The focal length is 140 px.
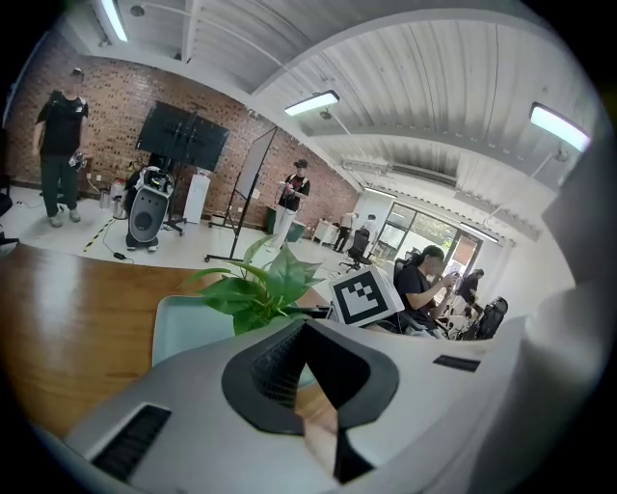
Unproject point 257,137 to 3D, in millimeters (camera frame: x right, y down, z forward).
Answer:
(-994, -2236, 2601)

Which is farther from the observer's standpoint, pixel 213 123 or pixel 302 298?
pixel 213 123

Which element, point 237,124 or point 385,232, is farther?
point 385,232

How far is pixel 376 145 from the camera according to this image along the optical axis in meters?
2.739

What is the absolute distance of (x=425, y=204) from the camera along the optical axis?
4137 mm

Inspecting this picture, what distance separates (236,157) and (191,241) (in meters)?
1.911

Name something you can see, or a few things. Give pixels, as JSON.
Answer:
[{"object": "leaves", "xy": [259, 285]}]

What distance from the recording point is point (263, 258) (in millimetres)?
2328

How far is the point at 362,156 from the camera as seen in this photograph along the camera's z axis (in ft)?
11.845

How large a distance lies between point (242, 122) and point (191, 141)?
134.4 centimetres

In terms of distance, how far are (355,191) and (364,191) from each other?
0.421 meters

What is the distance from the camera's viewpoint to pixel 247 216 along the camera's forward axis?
3.257 m

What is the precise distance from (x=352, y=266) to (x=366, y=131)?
9.834 ft

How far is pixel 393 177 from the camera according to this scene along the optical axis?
3.136m

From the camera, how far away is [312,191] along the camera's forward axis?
4.218m

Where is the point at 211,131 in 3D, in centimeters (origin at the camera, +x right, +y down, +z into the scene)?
(-134.0, -160.4, 156.8)

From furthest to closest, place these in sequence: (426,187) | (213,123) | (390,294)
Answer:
(426,187), (213,123), (390,294)

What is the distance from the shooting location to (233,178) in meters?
2.698
